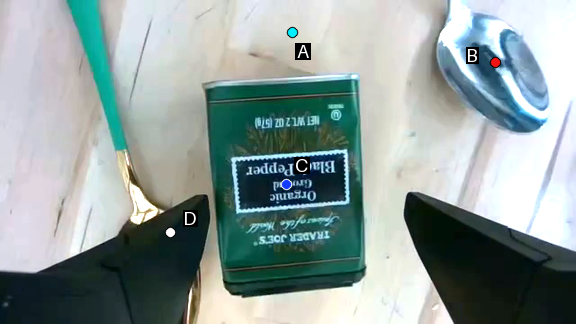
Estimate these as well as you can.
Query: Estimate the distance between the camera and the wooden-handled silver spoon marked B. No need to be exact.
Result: 13 centimetres
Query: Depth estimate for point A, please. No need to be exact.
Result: 13 centimetres
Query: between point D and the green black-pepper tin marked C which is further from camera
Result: the green black-pepper tin marked C
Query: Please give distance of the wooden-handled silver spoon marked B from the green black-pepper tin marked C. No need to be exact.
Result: 11 centimetres
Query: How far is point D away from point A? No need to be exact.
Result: 10 centimetres
